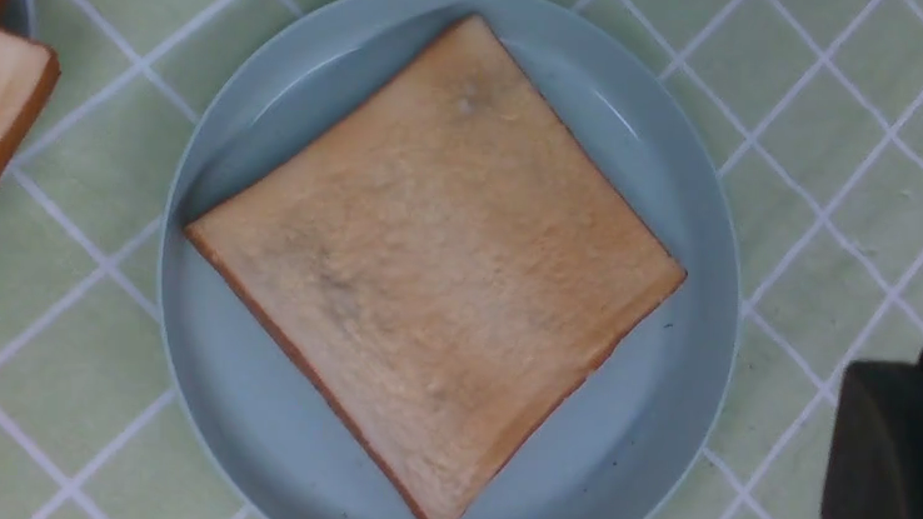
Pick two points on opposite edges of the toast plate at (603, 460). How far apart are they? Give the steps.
Physical span ≈ 18.4 cm
Edges: (159, 286), (737, 286)
Span in pixels = 737 - 159 = 578 px
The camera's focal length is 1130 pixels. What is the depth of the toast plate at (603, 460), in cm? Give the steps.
Distance = focal length · physical span / span in pixels = 1130 · 18.4 / 578 = 36.0 cm
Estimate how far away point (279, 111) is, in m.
0.351
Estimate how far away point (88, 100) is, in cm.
33.7
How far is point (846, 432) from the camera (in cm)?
10.9
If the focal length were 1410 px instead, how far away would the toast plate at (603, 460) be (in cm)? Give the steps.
Distance = focal length · physical span / span in pixels = 1410 · 18.4 / 578 = 44.9 cm
